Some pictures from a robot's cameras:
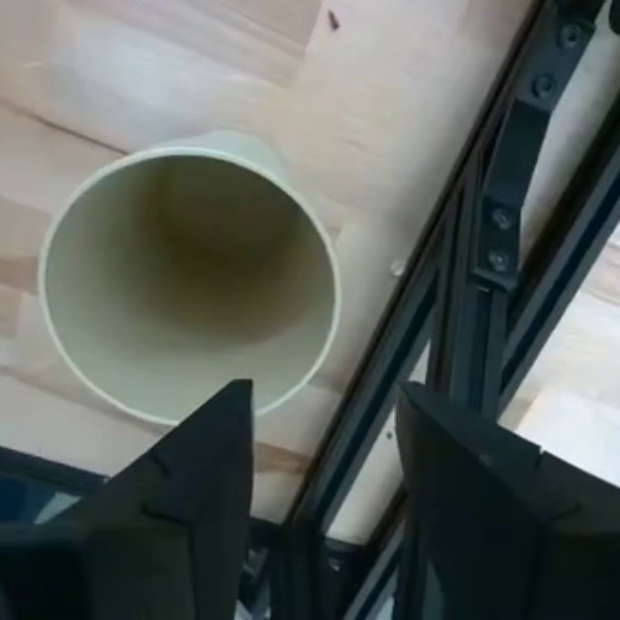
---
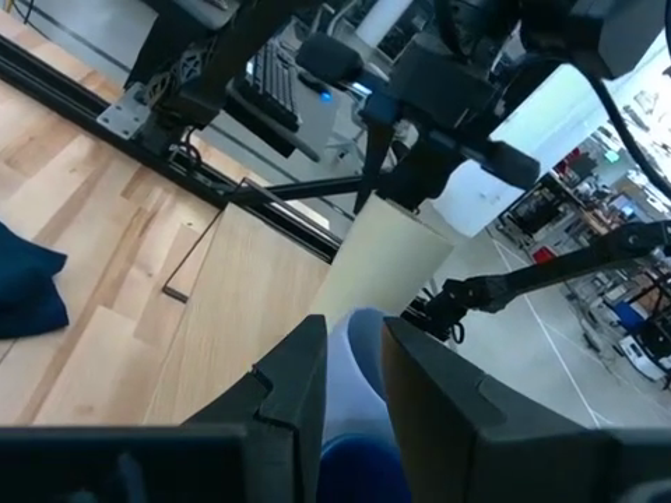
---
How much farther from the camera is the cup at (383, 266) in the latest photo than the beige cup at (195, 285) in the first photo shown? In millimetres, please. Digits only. 96
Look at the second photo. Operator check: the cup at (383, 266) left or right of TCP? right
